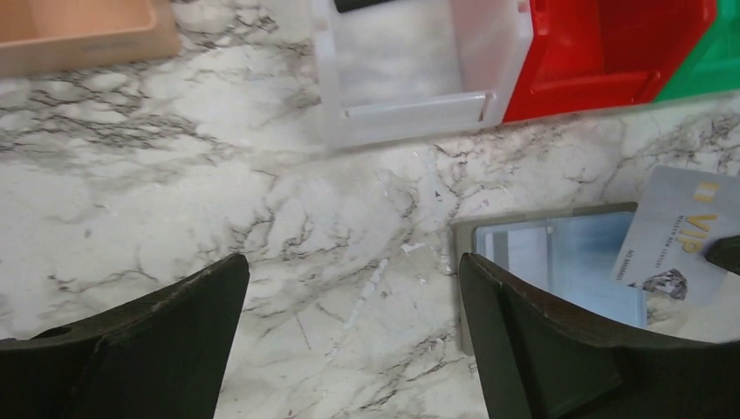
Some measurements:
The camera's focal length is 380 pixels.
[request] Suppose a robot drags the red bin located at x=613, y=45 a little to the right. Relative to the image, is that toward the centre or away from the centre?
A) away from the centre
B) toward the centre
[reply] A)
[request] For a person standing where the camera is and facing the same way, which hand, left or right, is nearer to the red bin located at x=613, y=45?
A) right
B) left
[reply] A)
